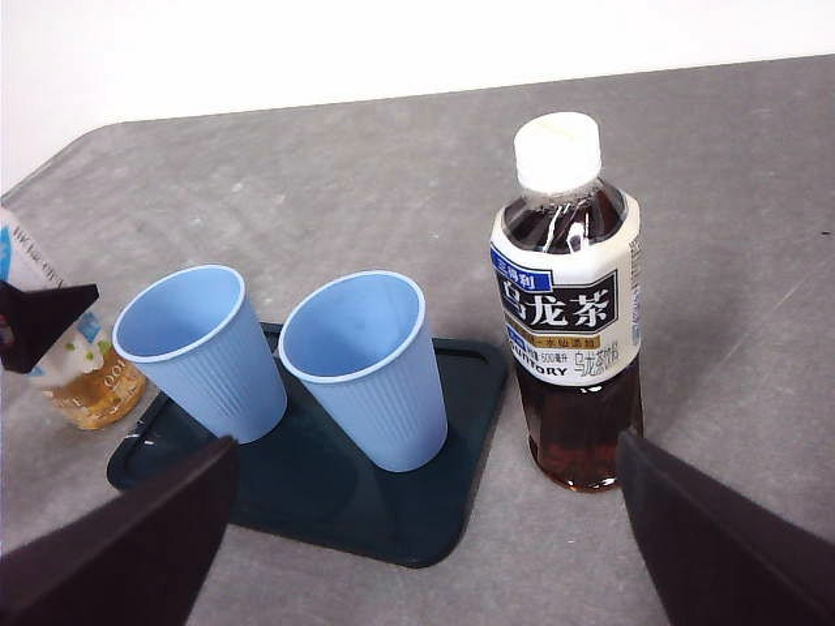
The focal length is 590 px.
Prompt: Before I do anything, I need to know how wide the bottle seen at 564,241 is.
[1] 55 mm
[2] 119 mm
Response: 1

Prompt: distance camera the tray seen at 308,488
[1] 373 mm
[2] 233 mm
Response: 1

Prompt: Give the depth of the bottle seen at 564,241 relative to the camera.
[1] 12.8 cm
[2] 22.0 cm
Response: 2

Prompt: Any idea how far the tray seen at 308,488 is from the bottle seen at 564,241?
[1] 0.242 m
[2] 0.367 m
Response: 1

